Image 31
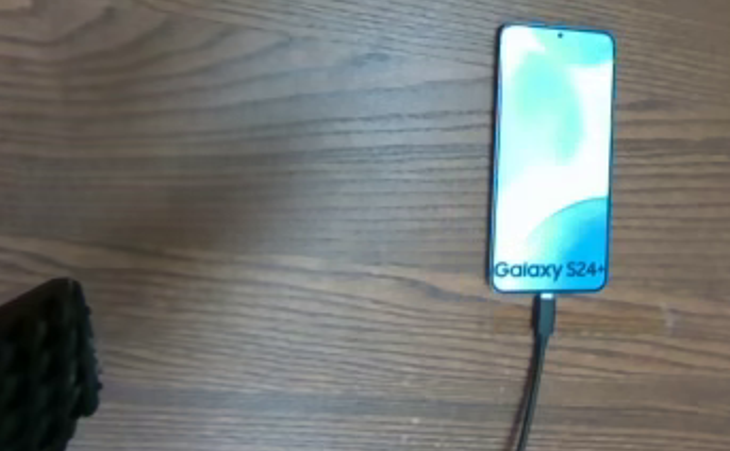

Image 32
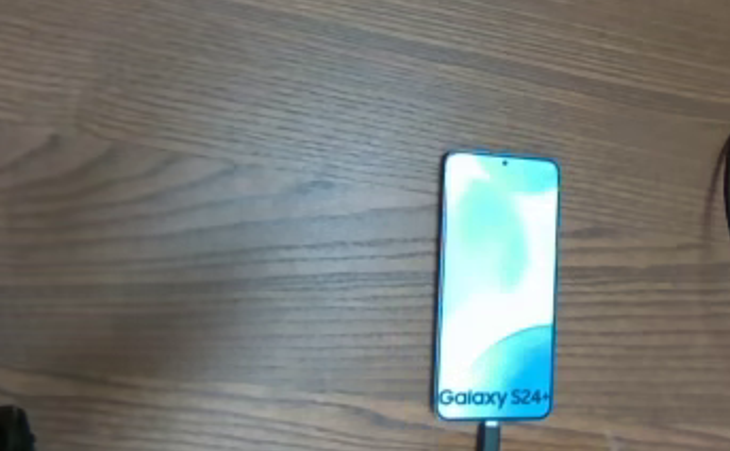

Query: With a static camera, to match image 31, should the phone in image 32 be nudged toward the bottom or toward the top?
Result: toward the top
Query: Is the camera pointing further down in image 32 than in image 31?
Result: no
